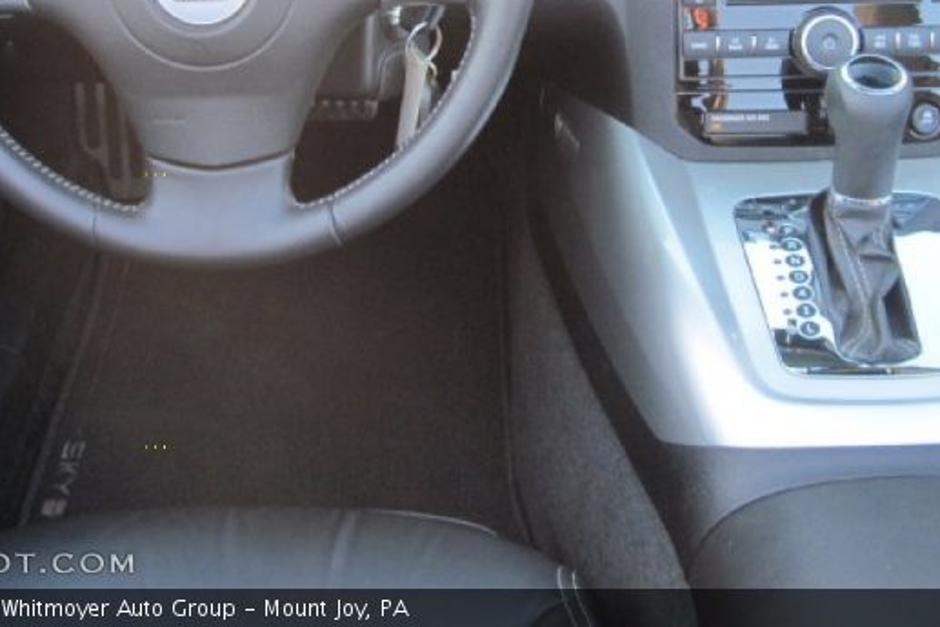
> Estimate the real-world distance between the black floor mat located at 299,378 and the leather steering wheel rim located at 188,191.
Best guess: 0.62m.
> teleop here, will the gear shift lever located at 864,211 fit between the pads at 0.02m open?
nope
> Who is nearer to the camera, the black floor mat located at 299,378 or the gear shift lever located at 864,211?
The closer one is the gear shift lever.
